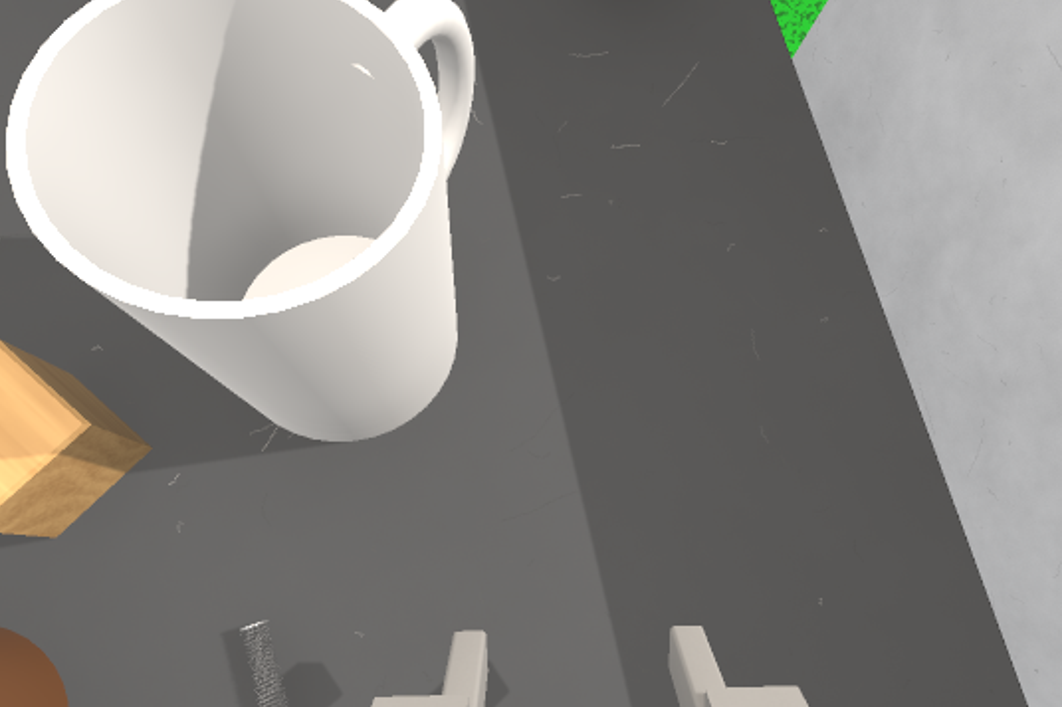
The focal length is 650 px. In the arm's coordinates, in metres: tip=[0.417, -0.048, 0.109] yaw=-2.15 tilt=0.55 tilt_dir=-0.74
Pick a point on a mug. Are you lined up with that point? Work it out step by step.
Mug: at (258, 181)
Going straight down, the gripper lands at: (554, 631)
Gap right in the image: about -0.085 m
Gap up in the image: about 0.125 m
Image right, in the arm's axes = (cos(yaw), sin(yaw)) = (cos(-2.15), sin(-2.15)) = (-0.547, -0.837)
Image up, in the arm's axes = (-sin(yaw), cos(yaw)) = (0.837, -0.547)
Move = gap right * image right + gap up * image up = -0.085 * (-0.547, -0.837) + 0.125 * (0.837, -0.547) = (0.151, 0.003) m
Target = tip + move = (0.417, -0.048) + (0.151, 0.003) = (0.568, -0.045) m
Distance to move = sqrt(0.151^2 + 0.003^2) = 0.151 m
Lined up (within 0.02 m)? 0.151 >= 0.02, so no
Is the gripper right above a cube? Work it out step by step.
Cube: at (18, 444)
Going straight down, the gripper lands at: (554, 631)
Gap right in the image: about -0.139 m
Gap up in the image: about 0.051 m
Image right, in the arm's axes = (cos(yaw), sin(yaw)) = (cos(-2.15), sin(-2.15)) = (-0.547, -0.837)
Image up, in the arm's axes = (-sin(yaw), cos(yaw)) = (0.837, -0.547)
Move = gap right * image right + gap up * image up = -0.139 * (-0.547, -0.837) + 0.051 * (0.837, -0.547) = (0.119, 0.088) m
Target = tip + move = (0.417, -0.048) + (0.119, 0.088) = (0.536, 0.040) m
Distance to move = sqrt(0.119^2 + 0.088^2) = 0.148 m
Lined up (within 0.02 m)? 0.148 >= 0.02, so no
